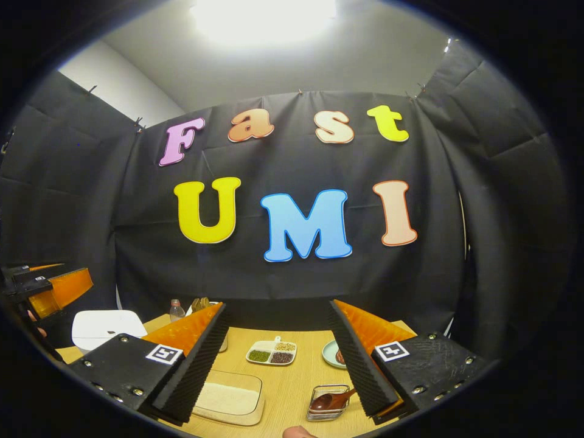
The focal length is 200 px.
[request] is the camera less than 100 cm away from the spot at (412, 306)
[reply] Yep
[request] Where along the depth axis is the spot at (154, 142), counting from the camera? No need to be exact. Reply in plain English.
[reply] From the look of it, the spot at (154, 142) is 89 cm from the camera.
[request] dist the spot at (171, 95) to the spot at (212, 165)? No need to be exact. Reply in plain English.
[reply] The spot at (171, 95) and the spot at (212, 165) sit about 206 cm from each other.
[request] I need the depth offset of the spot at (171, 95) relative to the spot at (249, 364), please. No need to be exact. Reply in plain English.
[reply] Along the depth axis, the spot at (171, 95) lies beyond the spot at (249, 364) by 121 cm.
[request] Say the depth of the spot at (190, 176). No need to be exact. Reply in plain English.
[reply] The camera is separated from the spot at (190, 176) by 83 cm.
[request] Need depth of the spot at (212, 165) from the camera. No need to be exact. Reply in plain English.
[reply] Measured from the camera, the spot at (212, 165) is 84 cm away.
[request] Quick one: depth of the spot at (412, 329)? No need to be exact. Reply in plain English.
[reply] The spot at (412, 329) appears at a camera distance of 60 cm.
